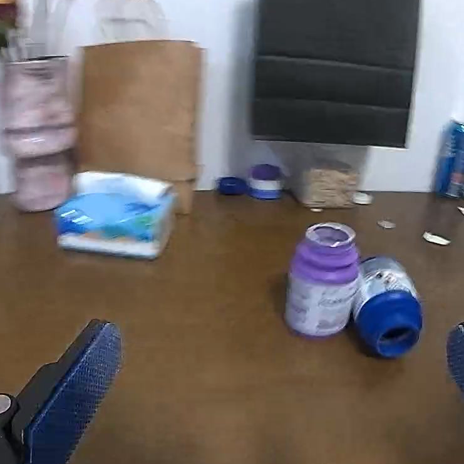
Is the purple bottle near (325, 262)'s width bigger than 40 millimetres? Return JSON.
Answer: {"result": true}
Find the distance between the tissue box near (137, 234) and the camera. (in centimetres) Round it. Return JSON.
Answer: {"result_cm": 41}
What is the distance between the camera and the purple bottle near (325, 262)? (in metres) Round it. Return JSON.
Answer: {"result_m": 0.32}
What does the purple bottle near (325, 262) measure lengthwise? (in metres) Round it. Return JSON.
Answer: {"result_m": 0.10}
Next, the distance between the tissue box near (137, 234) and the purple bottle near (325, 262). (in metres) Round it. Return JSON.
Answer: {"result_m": 0.22}
